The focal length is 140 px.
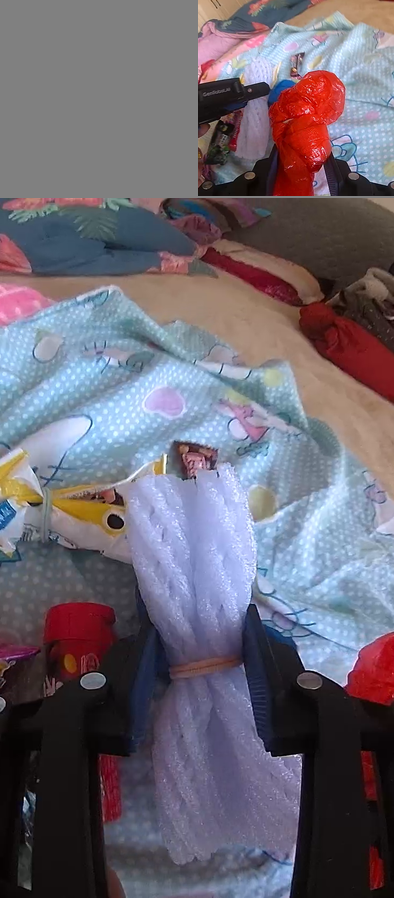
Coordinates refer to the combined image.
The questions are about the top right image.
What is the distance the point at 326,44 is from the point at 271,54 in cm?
12.9

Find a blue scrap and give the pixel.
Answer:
(280,88)

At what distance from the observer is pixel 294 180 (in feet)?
0.295

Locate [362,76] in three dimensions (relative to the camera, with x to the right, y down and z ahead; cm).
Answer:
(9.5, -3.3, 19.2)

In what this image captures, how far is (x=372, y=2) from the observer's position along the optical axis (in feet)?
1.476

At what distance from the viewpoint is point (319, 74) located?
0.120m

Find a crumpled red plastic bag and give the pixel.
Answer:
(307, 109)

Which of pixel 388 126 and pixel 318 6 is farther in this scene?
pixel 318 6

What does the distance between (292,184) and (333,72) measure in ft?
0.612

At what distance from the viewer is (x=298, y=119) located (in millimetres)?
107

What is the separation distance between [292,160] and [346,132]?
81 millimetres

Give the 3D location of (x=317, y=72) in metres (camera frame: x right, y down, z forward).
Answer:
(0.018, -0.022, 0.123)

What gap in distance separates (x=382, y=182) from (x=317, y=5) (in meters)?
0.870

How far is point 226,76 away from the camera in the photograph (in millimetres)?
429

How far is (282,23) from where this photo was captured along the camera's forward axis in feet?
1.431

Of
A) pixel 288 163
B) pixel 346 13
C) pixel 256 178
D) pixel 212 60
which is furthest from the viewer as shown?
pixel 212 60

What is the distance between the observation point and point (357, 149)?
13.1 centimetres

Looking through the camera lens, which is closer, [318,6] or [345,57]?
[345,57]

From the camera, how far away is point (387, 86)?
152 mm
